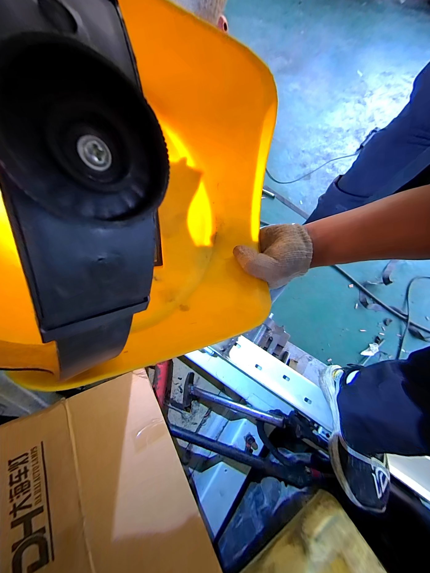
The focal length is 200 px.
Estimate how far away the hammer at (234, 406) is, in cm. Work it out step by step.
Edges: (185, 379), (283, 426)
Physical span across the line of sight: about 30.7 cm
Span in pixels = sqrt((283 - 185)^2 + (426 - 379)^2) = 109 px
Distance from the camera = focal length * physical span / span in pixels = 200 * 30.7 / 109 = 56.3 cm
